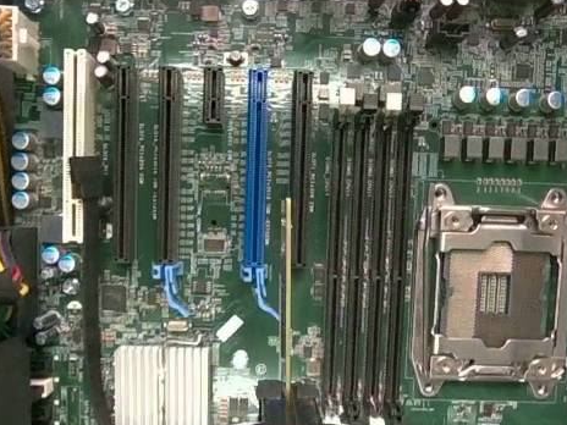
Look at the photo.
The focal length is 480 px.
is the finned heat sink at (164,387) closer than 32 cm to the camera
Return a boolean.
true
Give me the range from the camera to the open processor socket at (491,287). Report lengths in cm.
23 cm
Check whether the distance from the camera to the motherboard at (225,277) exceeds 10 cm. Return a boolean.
true
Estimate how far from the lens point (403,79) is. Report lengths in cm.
23 cm
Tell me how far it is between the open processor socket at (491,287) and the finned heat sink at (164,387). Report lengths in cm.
16 cm
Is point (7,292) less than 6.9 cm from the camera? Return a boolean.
false
